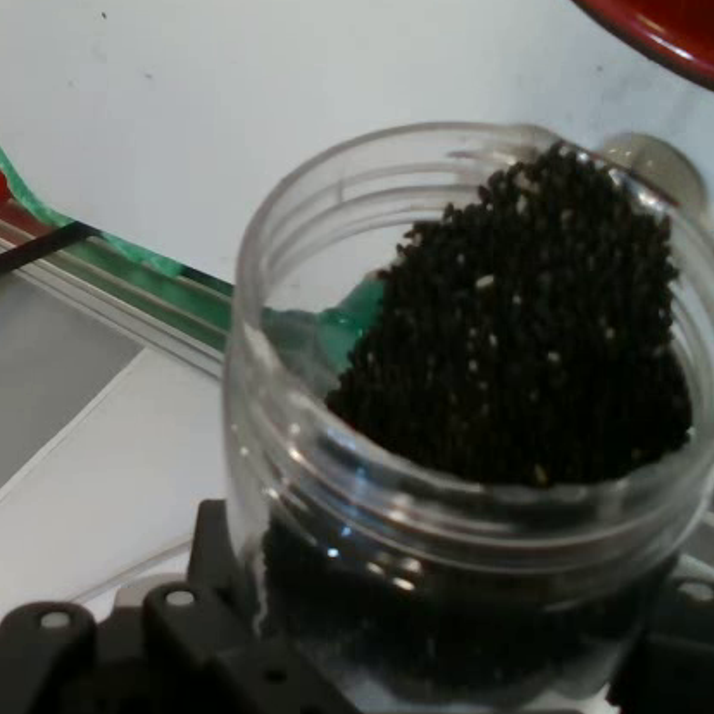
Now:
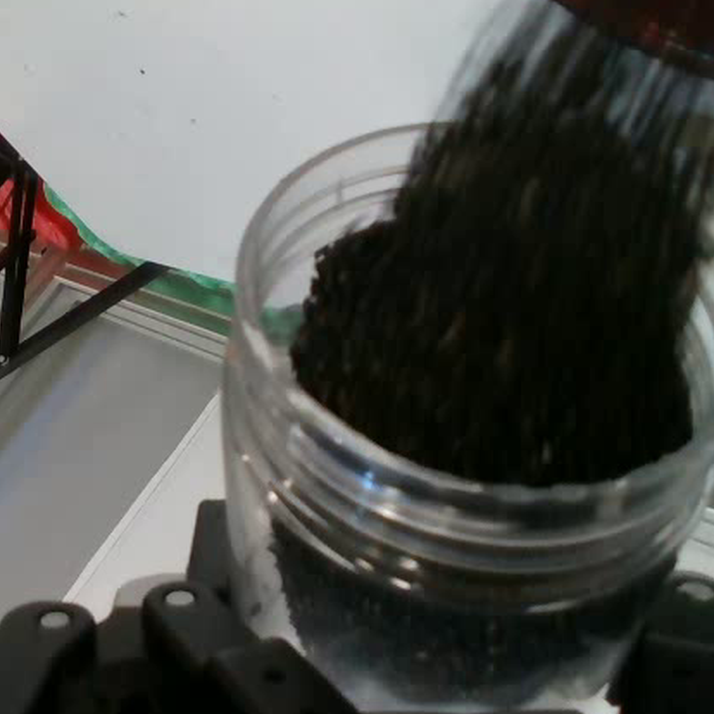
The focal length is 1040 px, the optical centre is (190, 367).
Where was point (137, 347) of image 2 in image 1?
[50, 310]
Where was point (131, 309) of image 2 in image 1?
[49, 271]
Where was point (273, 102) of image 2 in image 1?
[236, 70]
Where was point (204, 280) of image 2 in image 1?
[131, 251]
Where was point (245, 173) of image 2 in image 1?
[195, 141]
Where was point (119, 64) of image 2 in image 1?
[84, 7]
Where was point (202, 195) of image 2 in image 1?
[146, 159]
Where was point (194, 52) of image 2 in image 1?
[163, 6]
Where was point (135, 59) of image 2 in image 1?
[101, 4]
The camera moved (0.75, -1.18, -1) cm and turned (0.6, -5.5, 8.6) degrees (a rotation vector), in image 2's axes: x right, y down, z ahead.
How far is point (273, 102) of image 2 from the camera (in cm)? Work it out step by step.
In image 1: (236, 70)
Lens distortion: small
Without the rotation = (236, 70) rotated by (-0.6, 5.5, -8.6) degrees = (292, 69)
Shift in y = 69 − 102 = -33 px
Pixels from centre = 69 − 367 = -298 px
Depth = (focal length × move down − pixels from centre × move ahead) / shift = (1040 × (-1.18) − (-298) × (-1)) / (-33) = (-1227.2 − 298) / (-33) = -1525.2 / (-33) = 46.2 cm
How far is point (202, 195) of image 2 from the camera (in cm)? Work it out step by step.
In image 1: (146, 159)
Lens distortion: small
Without the rotation = (146, 159) rotated by (-0.6, 5.5, -8.6) degrees = (216, 172)
Shift in y = 172 − 195 = -23 px
Pixels from centre = 172 − 367 = -195 px
Depth = (focal length × move down − pixels from centre × move ahead) / shift = (1040 × (-1.18) − (-195) × (-1)) / (-23) = (-1227.2 − 195) / (-23) = -1422.2 / (-23) = 61.8 cm
